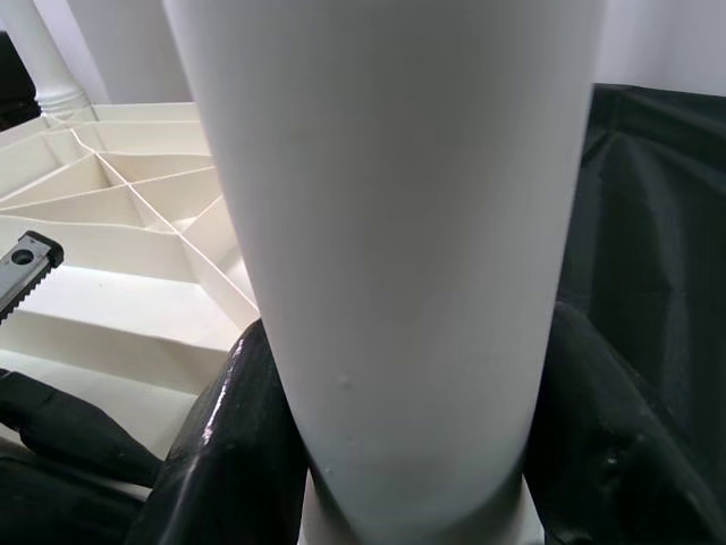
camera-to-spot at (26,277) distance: 0.139 m
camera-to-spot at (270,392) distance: 0.060 m
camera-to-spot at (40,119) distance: 0.466 m
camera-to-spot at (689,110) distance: 0.420 m
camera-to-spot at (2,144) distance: 0.437 m
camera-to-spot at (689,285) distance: 0.316 m
